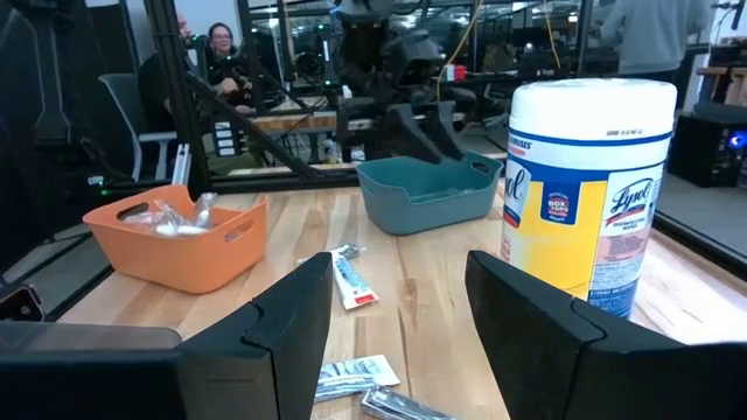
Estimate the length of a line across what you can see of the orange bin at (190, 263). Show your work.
Real span ≈ 20.5 cm
Opposite edges: (89, 225), (264, 250)
Apparent span = √((264 - 89)² + (250 - 225)²) = 177 px
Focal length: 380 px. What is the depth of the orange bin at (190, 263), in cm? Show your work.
Depth = focal length · real span / apparent span = 380 · 20.5 / 177 = 44.0 cm
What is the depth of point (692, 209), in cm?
220.4
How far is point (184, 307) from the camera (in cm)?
41.4
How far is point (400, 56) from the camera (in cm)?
42.4
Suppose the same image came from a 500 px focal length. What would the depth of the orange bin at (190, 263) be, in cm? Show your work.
Depth = focal length · real span / apparent span = 500 · 20.5 / 177 = 57.9 cm
